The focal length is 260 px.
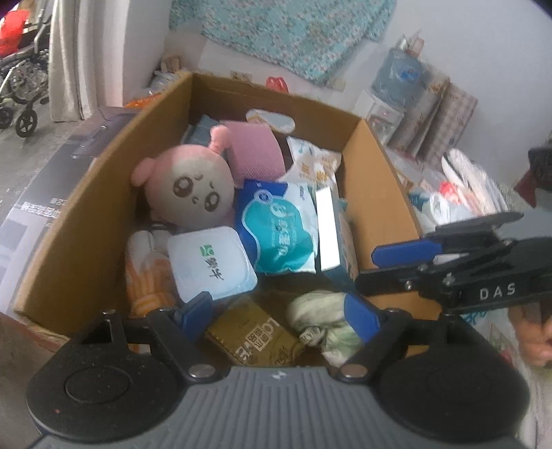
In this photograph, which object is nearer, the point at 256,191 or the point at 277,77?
the point at 256,191

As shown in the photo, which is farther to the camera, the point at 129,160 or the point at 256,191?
the point at 256,191

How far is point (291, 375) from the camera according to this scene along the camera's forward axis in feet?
0.198

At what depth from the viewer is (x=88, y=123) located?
44.8cm

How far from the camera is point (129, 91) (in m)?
1.141

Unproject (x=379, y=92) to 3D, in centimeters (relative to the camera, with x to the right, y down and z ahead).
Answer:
(68.3, -97.8, 145.3)

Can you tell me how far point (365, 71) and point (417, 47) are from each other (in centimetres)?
44.3

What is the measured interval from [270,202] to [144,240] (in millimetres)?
125

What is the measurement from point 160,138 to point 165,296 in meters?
0.183

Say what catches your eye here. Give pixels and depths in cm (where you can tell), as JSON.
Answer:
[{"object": "teal wipes pack", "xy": [279, 230], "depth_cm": 23.5}, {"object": "gold tissue pack", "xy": [255, 337]}, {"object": "pink plush doll", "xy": [190, 185], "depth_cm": 20.6}, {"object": "cardboard box", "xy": [376, 180], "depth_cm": 29.0}, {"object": "green-white scrunchie", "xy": [319, 319]}, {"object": "white lidded cup", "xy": [210, 264], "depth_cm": 18.2}]

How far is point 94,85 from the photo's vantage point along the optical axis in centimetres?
93.8

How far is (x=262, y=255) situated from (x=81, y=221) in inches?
5.86

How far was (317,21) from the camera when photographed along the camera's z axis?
124.8cm

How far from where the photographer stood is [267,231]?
231 millimetres

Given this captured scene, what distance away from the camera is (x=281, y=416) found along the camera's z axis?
0.046m

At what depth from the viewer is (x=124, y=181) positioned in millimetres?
181

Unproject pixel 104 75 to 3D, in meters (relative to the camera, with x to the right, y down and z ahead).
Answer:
(-0.934, -0.876, 0.959)

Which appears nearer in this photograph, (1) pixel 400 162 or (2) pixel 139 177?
(2) pixel 139 177
